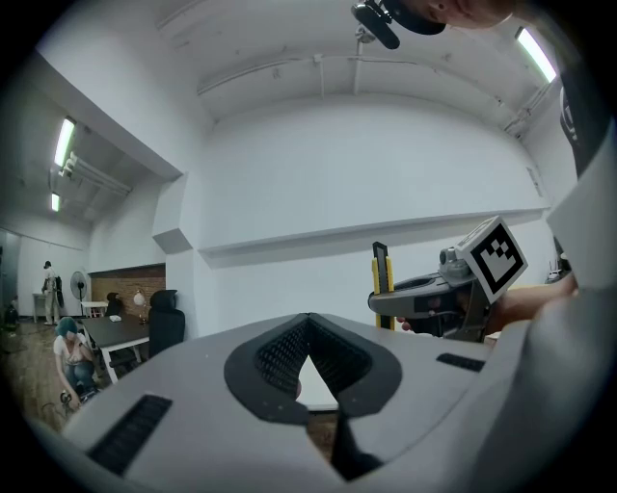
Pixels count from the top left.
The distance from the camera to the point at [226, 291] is 1047 millimetres.
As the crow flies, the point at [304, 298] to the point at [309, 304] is 55 millimetres.
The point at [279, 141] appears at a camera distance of 1052 millimetres.
